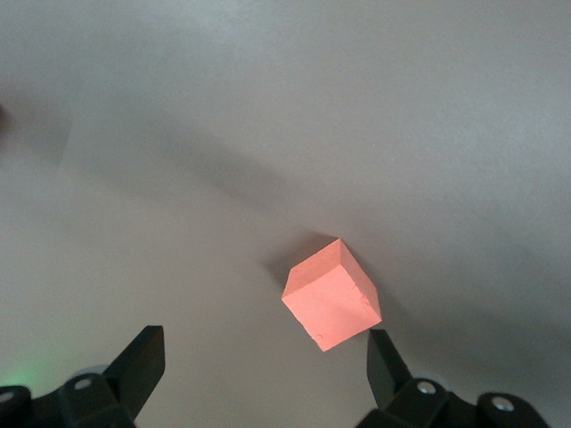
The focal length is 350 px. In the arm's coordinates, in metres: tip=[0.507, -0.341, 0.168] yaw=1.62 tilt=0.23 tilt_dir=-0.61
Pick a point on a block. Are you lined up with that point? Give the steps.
Block: at (330, 294)
Where the gripper would land: (302, 235)
Gap right in the image ~ 0.028 m
Gap up in the image ~ -0.030 m
Image right, in the arm's axes = (cos(yaw), sin(yaw)) = (cos(1.62), sin(1.62)) = (-0.049, 0.999)
Image up, in the arm's axes = (-sin(yaw), cos(yaw)) = (-0.999, -0.049)
Move = gap right * image right + gap up * image up = 0.028 * (-0.049, 0.999) + (-0.030) * (-0.999, -0.049) = (0.029, 0.029) m
Goal = tip + move = (0.507, -0.341) + (0.029, 0.029) = (0.536, -0.312) m
Length of the move = sqrt(0.029**2 + 0.029**2) = 0.041 m
Lined up (within 0.02 m)? 0.041 >= 0.02, so no
